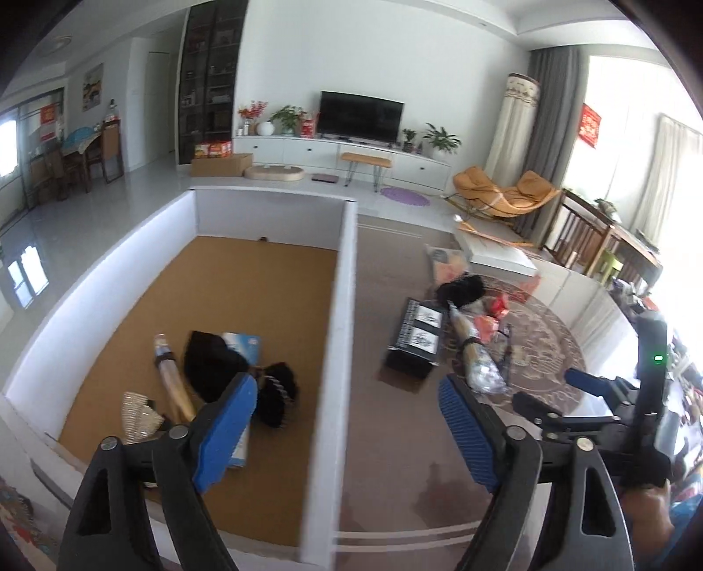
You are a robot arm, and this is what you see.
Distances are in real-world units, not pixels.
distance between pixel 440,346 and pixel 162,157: 5.0 m
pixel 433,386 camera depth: 0.3 m
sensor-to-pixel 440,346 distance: 0.3 m
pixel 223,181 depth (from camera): 2.3 m
